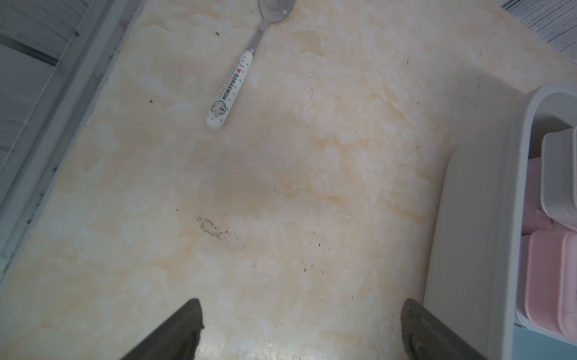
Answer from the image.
1. In the photo, does the white-handled spoon @ (231, 84) appear to the left of the hand?
yes
2. how far in front of the tool tip is the white-handled spoon @ (231, 84), along the approach
14.8 centimeters
3. Along the gripper frame's vertical axis, how far is the white-handled spoon @ (231, 84) from where the gripper points?
up by 8.6 centimeters
